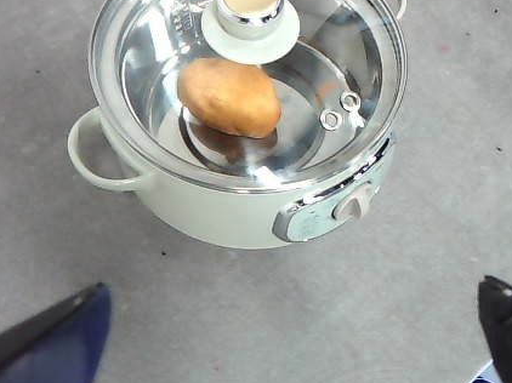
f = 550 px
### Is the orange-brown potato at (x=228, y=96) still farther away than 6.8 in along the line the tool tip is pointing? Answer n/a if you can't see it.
yes

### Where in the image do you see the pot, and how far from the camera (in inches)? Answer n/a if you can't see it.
(x=251, y=187), 14.7 in

